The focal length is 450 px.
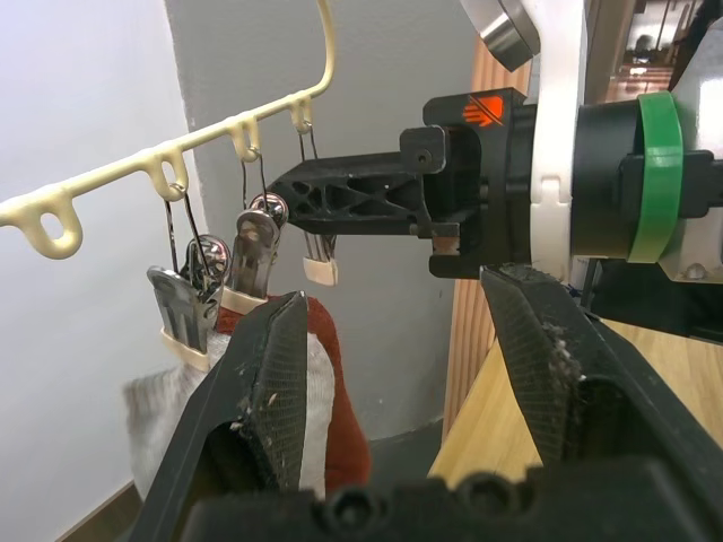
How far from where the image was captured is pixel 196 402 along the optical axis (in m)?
0.070

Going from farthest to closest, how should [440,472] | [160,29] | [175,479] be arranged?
1. [160,29]
2. [440,472]
3. [175,479]

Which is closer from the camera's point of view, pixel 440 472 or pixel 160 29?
pixel 440 472

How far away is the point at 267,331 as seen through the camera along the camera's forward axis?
80mm

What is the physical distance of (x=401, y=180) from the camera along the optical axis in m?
0.136

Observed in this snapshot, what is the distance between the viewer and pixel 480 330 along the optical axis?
1.505 ft

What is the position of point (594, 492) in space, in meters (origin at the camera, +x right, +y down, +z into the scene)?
(0.027, 0.027, 0.053)

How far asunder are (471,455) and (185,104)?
785 millimetres

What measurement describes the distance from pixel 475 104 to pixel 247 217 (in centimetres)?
7.6

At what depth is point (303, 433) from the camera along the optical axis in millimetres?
88

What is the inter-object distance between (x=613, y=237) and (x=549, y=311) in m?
0.067

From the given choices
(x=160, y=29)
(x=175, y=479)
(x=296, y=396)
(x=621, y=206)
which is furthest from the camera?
(x=160, y=29)

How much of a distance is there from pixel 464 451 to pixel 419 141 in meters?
0.323

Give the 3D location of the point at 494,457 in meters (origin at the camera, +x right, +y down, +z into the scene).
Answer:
(0.108, 0.160, 0.373)

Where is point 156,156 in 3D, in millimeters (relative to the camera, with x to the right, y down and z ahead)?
(-55, -29, 116)

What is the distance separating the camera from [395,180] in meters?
0.136

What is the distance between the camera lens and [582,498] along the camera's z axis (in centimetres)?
5.2

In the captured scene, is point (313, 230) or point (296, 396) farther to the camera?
point (313, 230)

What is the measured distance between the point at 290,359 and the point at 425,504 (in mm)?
39

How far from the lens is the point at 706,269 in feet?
0.395

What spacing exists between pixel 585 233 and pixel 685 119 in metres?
0.037

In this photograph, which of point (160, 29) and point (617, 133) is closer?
point (617, 133)

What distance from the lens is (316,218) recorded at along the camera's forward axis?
155mm
